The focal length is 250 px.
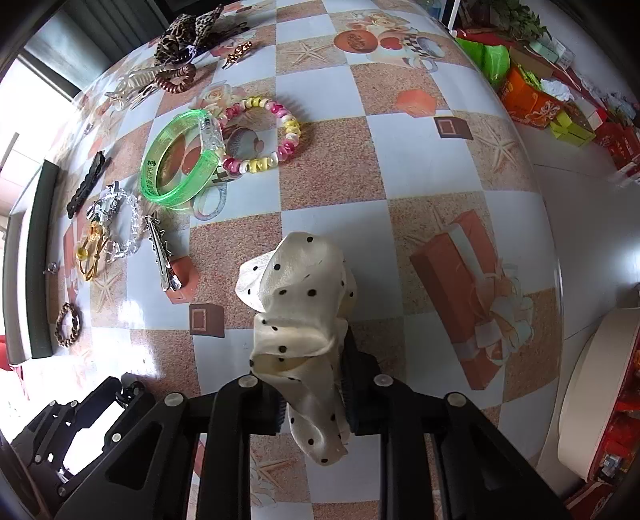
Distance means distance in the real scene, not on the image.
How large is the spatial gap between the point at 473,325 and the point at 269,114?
191mm

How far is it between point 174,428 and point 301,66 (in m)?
0.243

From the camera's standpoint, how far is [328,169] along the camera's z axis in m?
0.138

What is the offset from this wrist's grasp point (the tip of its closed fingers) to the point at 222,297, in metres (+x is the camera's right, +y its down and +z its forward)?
(-0.055, -0.022, 0.008)

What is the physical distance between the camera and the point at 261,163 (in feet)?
0.451

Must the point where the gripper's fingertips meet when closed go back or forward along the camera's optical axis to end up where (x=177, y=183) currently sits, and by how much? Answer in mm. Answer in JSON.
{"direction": "forward", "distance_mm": 22}

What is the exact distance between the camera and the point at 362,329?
0.125m

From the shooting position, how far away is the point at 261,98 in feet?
0.464

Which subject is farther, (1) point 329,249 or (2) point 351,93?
(2) point 351,93

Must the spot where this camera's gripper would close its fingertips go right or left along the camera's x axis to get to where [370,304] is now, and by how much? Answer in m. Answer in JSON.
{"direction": "right", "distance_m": 0.028}

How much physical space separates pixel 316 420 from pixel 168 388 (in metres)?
0.117

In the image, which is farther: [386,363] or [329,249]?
[386,363]

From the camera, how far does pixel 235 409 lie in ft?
0.209

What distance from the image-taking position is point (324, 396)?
8.2cm

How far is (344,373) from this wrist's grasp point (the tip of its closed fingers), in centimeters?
4.4

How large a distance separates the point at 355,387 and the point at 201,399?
0.054 metres

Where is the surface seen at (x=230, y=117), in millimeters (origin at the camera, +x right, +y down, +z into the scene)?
(-63, -117, 150)

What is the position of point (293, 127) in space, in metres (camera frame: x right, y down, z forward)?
(-0.013, -0.092, 0.136)

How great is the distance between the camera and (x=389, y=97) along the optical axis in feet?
0.447

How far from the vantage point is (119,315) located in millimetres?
145

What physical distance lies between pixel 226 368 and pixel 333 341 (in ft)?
0.258

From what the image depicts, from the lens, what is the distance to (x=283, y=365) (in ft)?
0.279

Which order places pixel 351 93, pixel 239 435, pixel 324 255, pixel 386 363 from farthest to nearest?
pixel 351 93 > pixel 386 363 > pixel 324 255 > pixel 239 435

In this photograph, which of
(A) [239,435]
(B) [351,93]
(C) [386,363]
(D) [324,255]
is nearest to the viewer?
(A) [239,435]

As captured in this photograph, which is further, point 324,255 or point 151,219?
point 151,219

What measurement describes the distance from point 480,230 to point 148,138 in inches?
10.73

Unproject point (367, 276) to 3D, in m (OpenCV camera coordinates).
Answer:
(0.028, 0.002, 0.128)
